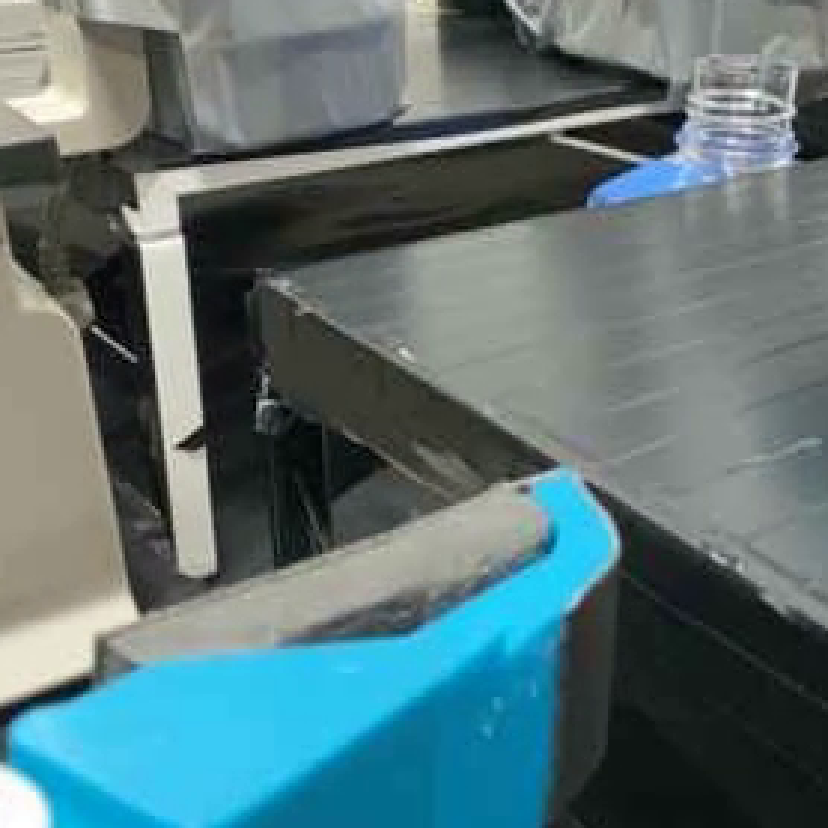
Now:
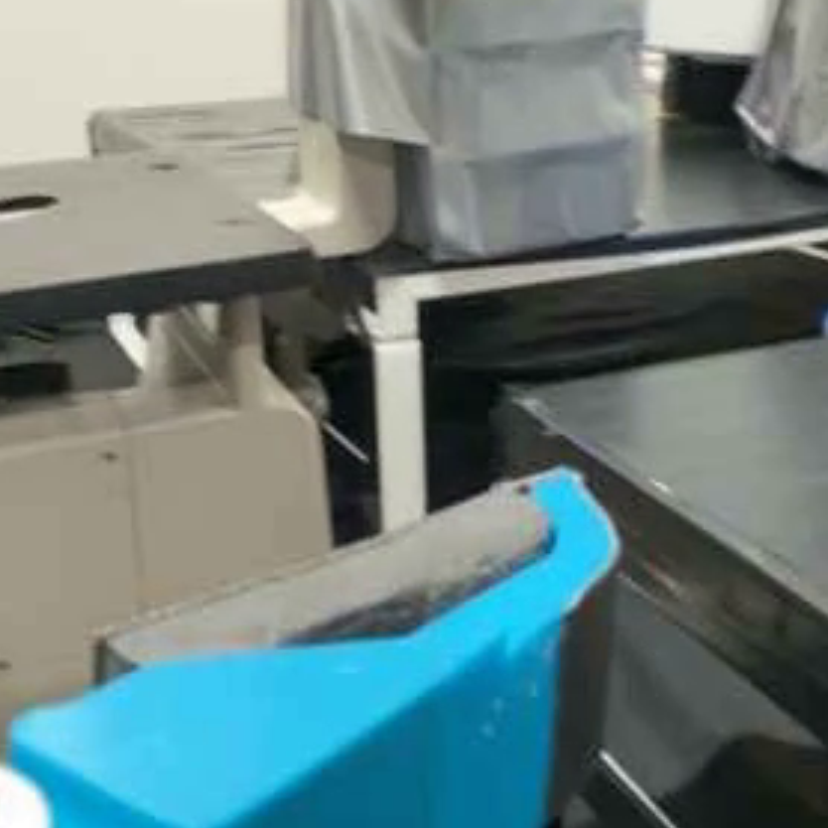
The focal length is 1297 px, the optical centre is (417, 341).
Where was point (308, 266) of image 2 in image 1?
[52, 157]
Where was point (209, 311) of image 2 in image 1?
out of view
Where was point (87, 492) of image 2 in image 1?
out of view
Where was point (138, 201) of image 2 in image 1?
out of view
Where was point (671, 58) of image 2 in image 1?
out of view
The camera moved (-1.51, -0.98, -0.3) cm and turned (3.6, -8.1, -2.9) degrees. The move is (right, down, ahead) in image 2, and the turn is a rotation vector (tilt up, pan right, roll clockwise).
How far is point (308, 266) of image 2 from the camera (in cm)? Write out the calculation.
In image 1: (52, 157)
Lens distortion: small
Corrected for the turn = (52, 157) rotated by (-3.6, 8.1, 2.9) degrees = (253, 231)
Parallax in x = 253 - 308 = -55 px
Pixels from centre = 253 - 417 = -164 px
Depth = (focal length × move right - pixels from centre × move ahead) / parallax = (1297 × (-1.51) - (-164) × (-0.3)) / (-55) = (-1958.47 - 49.2) / (-55) = -2007.67 / (-55) = 36.5 cm
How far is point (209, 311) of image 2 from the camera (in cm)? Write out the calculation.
In image 1: out of view, so can't triangulate
Depth ≈ 43.0 cm
